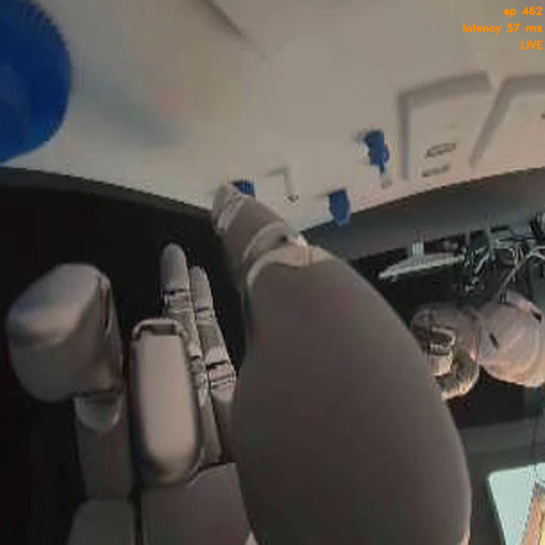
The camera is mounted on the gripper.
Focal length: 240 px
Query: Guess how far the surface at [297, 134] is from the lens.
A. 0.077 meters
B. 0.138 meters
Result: B
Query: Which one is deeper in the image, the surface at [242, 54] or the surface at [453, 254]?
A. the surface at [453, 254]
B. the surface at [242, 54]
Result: A
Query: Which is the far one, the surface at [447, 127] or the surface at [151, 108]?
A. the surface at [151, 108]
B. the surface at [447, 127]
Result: B
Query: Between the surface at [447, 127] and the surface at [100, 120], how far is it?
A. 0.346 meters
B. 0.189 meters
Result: B
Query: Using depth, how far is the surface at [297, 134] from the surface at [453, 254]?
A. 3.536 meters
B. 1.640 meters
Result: B
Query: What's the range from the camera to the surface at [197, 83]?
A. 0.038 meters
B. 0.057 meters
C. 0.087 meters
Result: C
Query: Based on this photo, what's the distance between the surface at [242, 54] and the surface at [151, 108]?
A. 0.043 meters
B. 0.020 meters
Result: A
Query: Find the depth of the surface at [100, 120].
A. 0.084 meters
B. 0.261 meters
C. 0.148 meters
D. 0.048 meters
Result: A
